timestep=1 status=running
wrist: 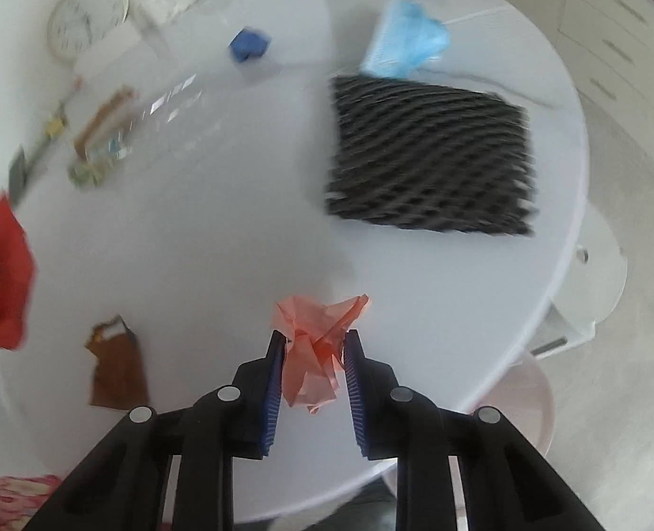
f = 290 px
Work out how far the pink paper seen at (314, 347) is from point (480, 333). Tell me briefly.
Roughly 0.088 meters in a straight line.

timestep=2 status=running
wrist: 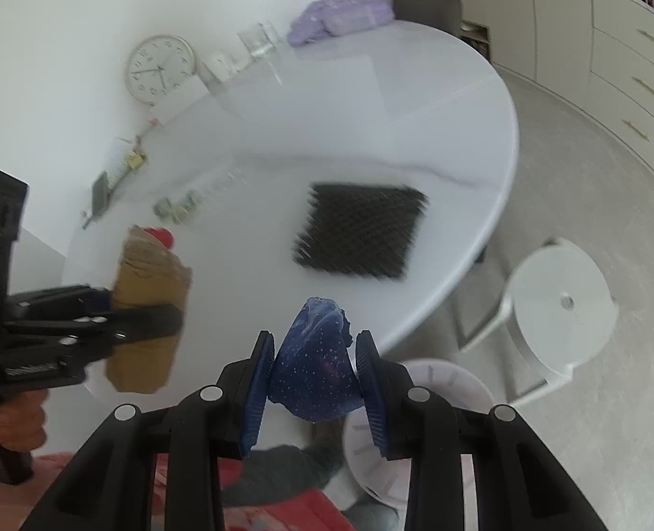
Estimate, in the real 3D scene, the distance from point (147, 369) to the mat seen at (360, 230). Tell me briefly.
Estimated: 0.223 meters.

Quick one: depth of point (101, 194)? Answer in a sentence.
That's 0.649 meters.

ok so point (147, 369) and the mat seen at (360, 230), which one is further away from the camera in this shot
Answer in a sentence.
The mat seen at (360, 230), it's more distant.

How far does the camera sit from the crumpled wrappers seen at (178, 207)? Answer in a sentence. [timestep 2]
It's roughly 0.458 meters from the lens.

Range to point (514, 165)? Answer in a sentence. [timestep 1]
Point (514, 165) sits about 0.136 meters away.

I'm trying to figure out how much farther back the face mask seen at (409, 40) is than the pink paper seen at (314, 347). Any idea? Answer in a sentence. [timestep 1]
The face mask seen at (409, 40) is 0.050 meters farther back.

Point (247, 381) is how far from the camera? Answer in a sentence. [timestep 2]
Its depth is about 0.080 meters.

